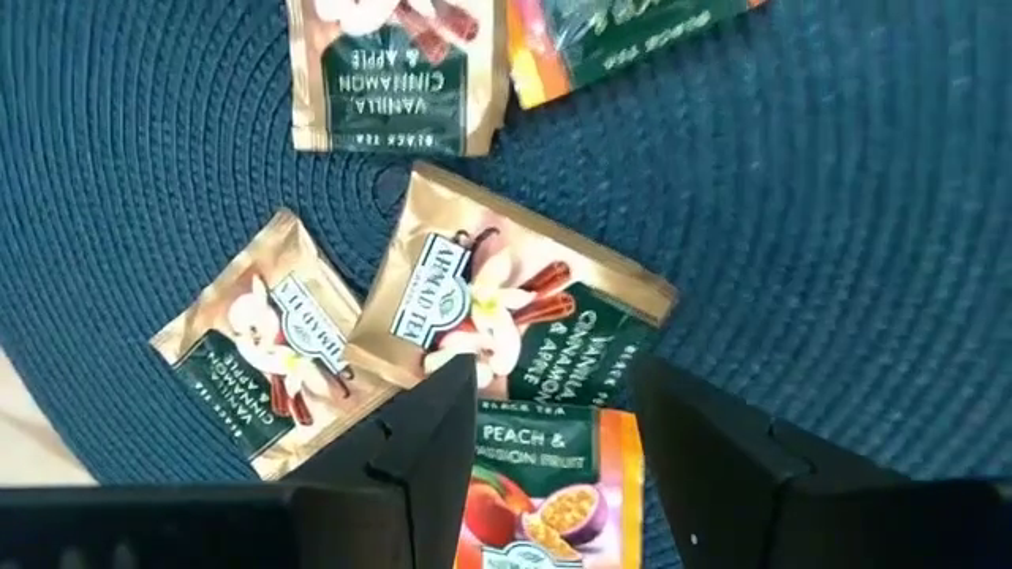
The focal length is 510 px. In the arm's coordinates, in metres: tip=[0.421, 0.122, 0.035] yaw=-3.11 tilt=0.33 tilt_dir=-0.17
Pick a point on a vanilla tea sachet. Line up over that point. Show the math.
Vanilla tea sachet: pixel (506, 318)
Where the gripper would land: (592, 322)
Offset right in the image ≈ -0.023 m
Offset up in the image ≈ 0.000 m
Image right, in the arm's axes = (cos(yaw), sin(yaw)) = (cos(-3.11), sin(-3.11)) = (-1.000, -0.032)
Image up, in the arm's axes = (-sin(yaw), cos(yaw)) = (0.032, -1.000)
Move = offset right * image right + offset up * image up = -0.023 * (-1.000, -0.032) + 0.000 * (0.032, -1.000) = (0.023, 0.001) m
Target = tip + move = (0.421, 0.122) + (0.023, 0.001) = (0.444, 0.123) m
Length of the move = sqrt(0.023^2 + 0.001^2) = 0.023 m
Lined up before moving (within 0.02 m)? 0.023 >= 0.02, so no
